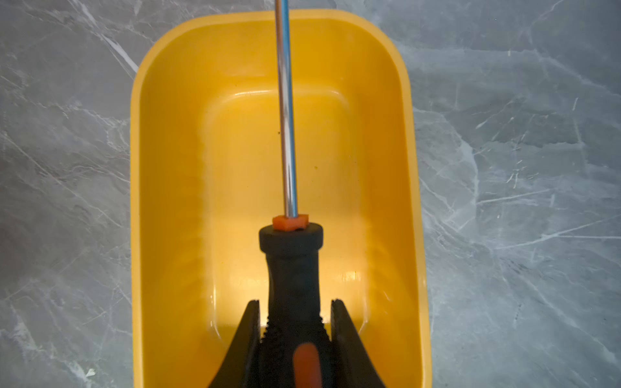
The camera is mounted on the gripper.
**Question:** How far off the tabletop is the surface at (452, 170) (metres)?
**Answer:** around 0.000 metres

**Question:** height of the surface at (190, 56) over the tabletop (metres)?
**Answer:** around 0.052 metres

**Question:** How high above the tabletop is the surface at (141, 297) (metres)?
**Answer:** around 0.067 metres

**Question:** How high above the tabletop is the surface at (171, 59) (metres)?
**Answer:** around 0.059 metres

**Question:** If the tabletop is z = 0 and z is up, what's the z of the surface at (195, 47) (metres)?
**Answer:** around 0.056 metres

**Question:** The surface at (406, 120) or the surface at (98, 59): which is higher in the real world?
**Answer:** the surface at (406, 120)

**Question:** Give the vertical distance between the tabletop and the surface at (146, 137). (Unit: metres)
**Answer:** around 0.062 metres

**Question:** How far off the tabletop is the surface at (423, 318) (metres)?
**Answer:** around 0.067 metres

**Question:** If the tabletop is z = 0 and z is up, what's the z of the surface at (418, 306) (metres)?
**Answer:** around 0.067 metres

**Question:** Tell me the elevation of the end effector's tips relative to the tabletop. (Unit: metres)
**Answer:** around 0.094 metres

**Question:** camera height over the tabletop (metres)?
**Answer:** around 0.191 metres

